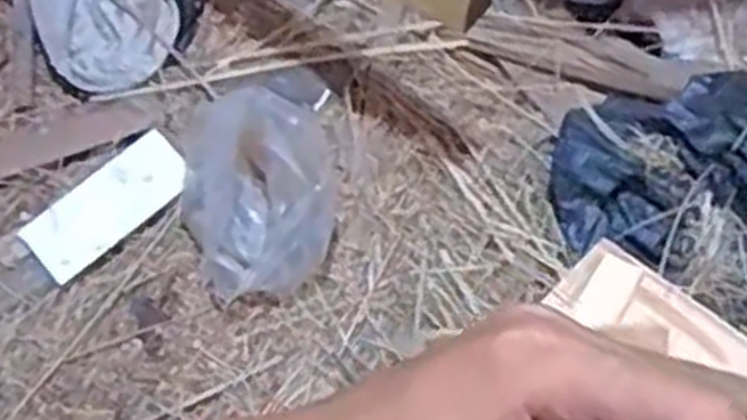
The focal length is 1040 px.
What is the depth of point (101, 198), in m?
0.957
